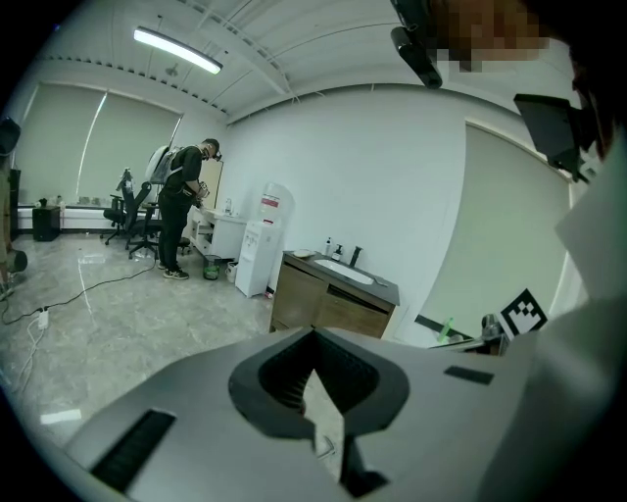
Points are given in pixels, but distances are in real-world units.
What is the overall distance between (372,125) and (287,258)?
4.947 feet

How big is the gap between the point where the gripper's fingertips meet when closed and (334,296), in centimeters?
76.0

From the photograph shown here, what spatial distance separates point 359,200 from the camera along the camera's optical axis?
48.98 inches

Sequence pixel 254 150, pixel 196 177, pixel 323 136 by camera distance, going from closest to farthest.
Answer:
pixel 196 177
pixel 323 136
pixel 254 150

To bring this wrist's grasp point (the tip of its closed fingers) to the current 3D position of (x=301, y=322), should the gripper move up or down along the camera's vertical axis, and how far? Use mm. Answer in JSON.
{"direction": "down", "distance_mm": 448}

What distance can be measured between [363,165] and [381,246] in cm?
76.5

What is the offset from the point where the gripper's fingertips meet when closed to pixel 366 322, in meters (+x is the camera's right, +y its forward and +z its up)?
(0.304, 0.647, -0.340)

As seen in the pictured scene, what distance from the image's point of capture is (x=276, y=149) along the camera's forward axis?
1.776 metres

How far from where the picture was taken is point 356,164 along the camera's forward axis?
48.93 inches

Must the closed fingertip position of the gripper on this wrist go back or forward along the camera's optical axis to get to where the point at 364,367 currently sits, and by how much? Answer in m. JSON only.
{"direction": "back", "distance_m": 0.046}

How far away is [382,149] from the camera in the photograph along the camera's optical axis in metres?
1.107

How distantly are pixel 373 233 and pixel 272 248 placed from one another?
3.579ft

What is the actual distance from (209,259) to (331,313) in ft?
5.601

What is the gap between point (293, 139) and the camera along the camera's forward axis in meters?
1.627

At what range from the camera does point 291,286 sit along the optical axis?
102.4 cm

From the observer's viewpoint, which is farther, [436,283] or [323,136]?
[323,136]

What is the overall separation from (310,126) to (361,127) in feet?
2.183

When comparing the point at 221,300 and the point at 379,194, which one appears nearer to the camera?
the point at 379,194

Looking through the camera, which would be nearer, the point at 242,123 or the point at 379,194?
the point at 379,194

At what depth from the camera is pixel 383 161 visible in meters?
1.112

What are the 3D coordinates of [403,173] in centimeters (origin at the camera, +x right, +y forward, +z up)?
(77.0, 103.7, 66.7)

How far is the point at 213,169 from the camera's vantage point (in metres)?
2.490

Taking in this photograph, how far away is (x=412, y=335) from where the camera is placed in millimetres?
1006

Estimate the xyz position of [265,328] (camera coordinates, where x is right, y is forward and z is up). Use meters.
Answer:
(-0.417, 1.237, -0.706)

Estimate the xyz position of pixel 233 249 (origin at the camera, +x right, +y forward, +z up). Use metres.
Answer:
(-1.147, 2.031, 0.041)

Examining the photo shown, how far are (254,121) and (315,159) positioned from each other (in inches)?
76.00

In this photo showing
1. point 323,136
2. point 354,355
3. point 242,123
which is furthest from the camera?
point 242,123
